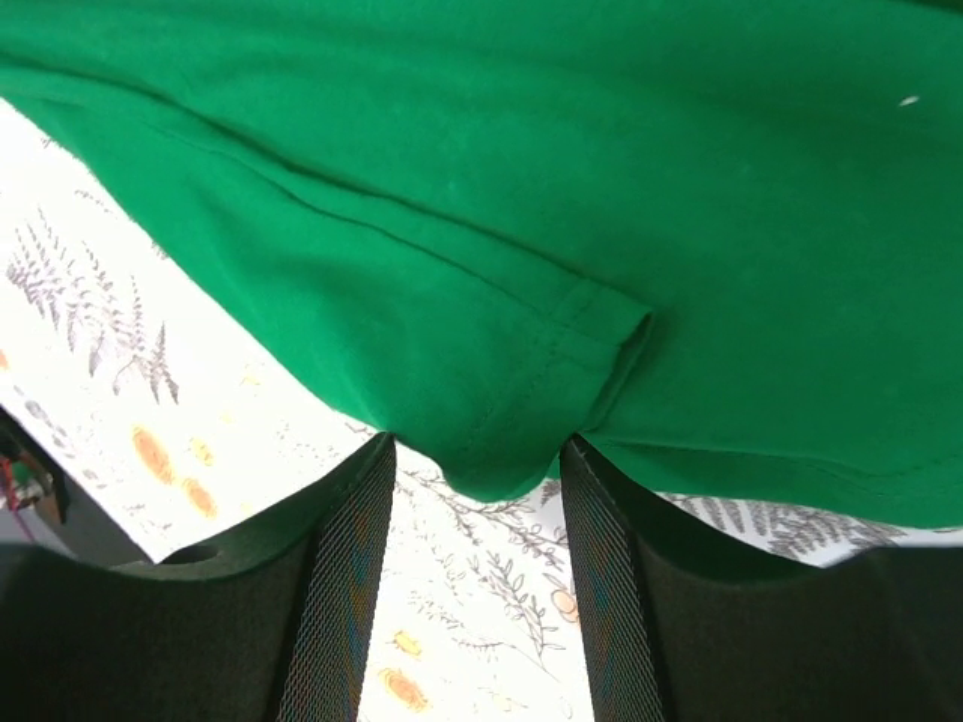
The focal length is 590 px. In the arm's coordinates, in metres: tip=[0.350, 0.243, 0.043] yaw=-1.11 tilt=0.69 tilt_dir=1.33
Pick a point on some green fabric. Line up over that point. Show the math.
Green fabric: at (659, 229)
Spot straight below the gripper: (512, 413)
Error right in the image: about 0.031 m
Error up in the image: about 0.054 m
Image right, in the arm's axes = (cos(yaw), sin(yaw)) = (cos(-1.11), sin(-1.11)) = (0.445, -0.896)
Image up, in the arm's axes = (-sin(yaw), cos(yaw)) = (0.896, 0.445)
Move = error right * image right + error up * image up = 0.031 * (0.445, -0.896) + 0.054 * (0.896, 0.445) = (0.062, -0.004) m
Goal = tip + move = (0.350, 0.243) + (0.062, -0.004) = (0.412, 0.239) m
Length of the move = sqrt(0.062^2 + (-0.004)^2) = 0.062 m
Lined up already (within 0.02 m)? 0.062 >= 0.02, so no
